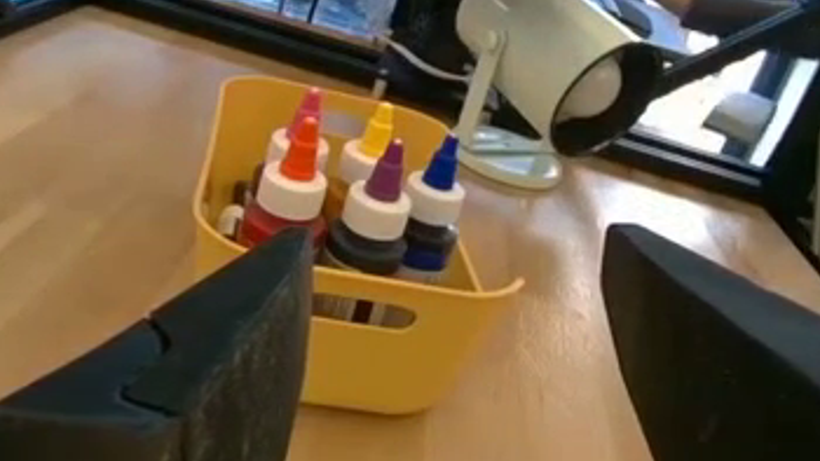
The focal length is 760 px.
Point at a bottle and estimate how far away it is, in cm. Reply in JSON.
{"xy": [284, 207], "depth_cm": 31.2}
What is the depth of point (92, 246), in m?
0.407
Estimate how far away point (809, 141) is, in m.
0.741
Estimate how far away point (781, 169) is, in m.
0.761
